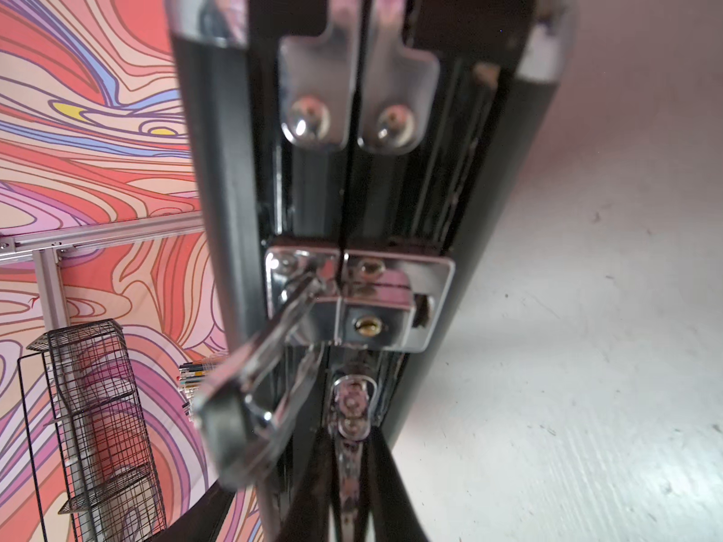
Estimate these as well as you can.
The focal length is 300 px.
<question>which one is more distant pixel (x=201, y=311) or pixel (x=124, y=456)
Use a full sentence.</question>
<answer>Measured from the camera, the farther of pixel (x=201, y=311) and pixel (x=124, y=456) is pixel (x=201, y=311).</answer>
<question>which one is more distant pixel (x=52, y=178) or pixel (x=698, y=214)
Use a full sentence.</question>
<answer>Measured from the camera, the farther of pixel (x=52, y=178) and pixel (x=698, y=214) is pixel (x=52, y=178).</answer>
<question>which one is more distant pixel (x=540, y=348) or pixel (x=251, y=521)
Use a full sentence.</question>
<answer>Measured from the camera, the farther of pixel (x=540, y=348) and pixel (x=251, y=521) is pixel (x=251, y=521).</answer>
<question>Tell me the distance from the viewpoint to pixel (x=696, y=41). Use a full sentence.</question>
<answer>Pixel (x=696, y=41) appears at a camera distance of 9.7 cm.</answer>
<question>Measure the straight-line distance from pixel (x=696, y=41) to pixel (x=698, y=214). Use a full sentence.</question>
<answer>As the crow flies, pixel (x=696, y=41) to pixel (x=698, y=214) is 4.9 cm.</answer>
